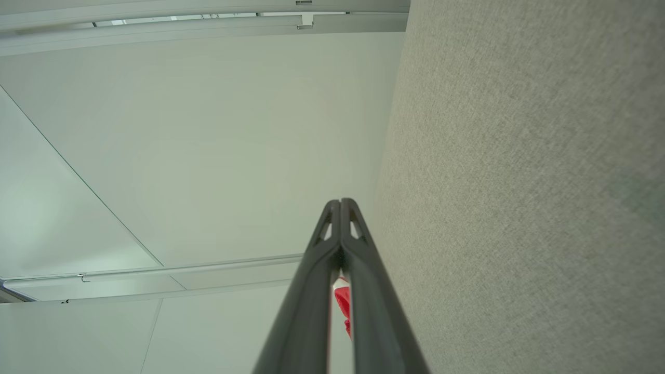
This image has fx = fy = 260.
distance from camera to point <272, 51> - 24.5 in
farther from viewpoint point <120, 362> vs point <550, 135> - point <120, 362>
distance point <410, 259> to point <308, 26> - 22.0 in
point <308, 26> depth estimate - 23.3 in
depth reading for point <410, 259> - 13.2 in
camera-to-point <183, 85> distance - 26.0 in
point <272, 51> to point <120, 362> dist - 50.6 in
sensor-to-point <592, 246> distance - 4.6 in
